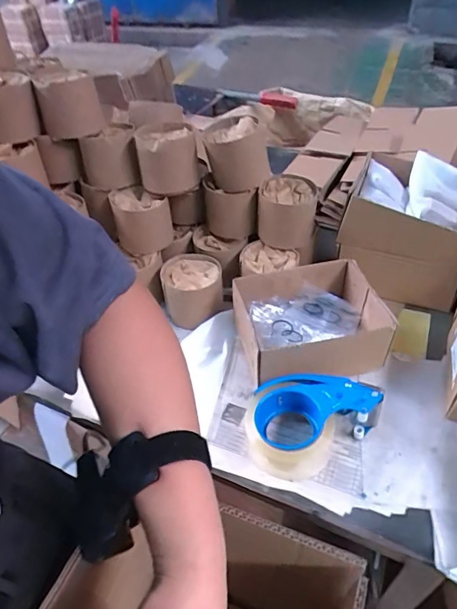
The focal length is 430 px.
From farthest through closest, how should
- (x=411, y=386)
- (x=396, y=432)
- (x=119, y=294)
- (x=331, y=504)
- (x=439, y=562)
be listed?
(x=411, y=386) → (x=396, y=432) → (x=331, y=504) → (x=439, y=562) → (x=119, y=294)

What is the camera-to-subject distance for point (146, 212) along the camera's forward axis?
69.4cm

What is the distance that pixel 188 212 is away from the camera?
75.4cm

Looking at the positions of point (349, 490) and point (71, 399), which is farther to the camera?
point (71, 399)

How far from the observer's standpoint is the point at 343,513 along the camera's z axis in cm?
48.1

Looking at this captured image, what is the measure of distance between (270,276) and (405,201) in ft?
0.80

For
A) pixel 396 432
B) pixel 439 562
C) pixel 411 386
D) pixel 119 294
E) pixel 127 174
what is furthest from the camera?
pixel 127 174

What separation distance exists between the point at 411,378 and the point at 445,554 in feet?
0.75

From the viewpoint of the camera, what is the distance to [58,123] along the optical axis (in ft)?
2.36

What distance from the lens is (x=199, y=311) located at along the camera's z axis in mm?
669

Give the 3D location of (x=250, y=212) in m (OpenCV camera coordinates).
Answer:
(0.036, -0.149, 0.704)

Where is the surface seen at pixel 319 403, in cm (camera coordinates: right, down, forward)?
(10.8, 11.7, 51.4)

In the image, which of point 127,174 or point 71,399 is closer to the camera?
point 71,399

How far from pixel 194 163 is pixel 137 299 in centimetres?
39.3

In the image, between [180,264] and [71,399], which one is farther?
[180,264]

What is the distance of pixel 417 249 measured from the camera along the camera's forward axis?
1.995 ft

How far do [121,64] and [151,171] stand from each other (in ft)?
2.58

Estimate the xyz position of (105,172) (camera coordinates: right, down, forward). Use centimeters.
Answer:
(-19.5, -20.8, 68.8)

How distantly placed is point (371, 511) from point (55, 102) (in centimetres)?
74.2

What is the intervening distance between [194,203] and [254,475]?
450 millimetres

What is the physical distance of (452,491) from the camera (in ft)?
1.57

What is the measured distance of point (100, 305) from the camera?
0.31m

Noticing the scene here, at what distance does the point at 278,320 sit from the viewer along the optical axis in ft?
2.01
